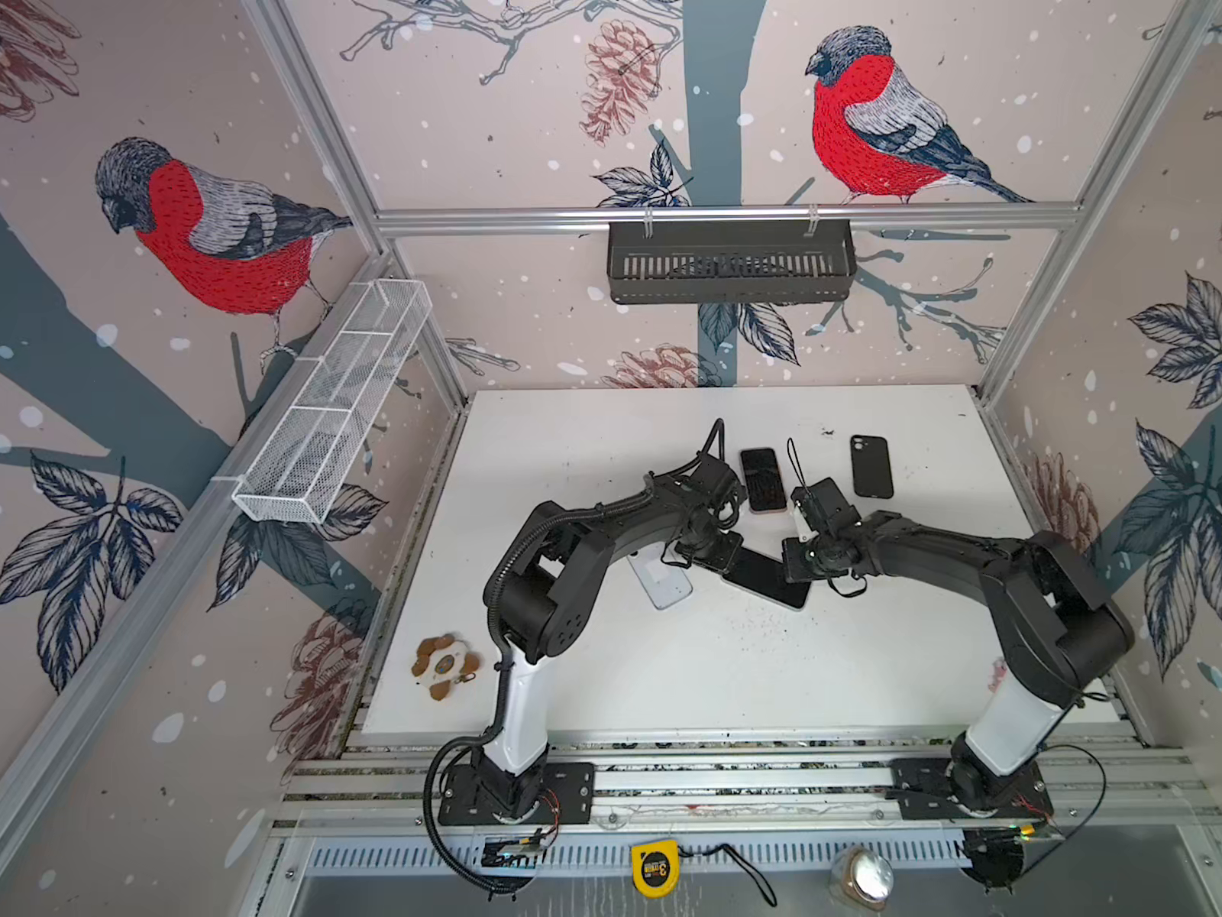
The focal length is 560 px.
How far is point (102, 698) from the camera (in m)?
0.496
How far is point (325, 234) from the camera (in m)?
0.863
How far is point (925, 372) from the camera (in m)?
1.232
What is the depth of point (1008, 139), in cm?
87.8
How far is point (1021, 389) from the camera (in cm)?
118.1
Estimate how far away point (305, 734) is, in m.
0.799
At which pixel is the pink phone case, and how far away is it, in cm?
(766, 487), 108.5 cm
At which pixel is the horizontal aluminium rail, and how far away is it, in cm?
(736, 215), 97.2 cm
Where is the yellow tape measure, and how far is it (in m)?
(649, 860), 0.682 m
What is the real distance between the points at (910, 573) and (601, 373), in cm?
81.5
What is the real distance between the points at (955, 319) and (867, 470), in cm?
36.2
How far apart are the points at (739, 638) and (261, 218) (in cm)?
90.5
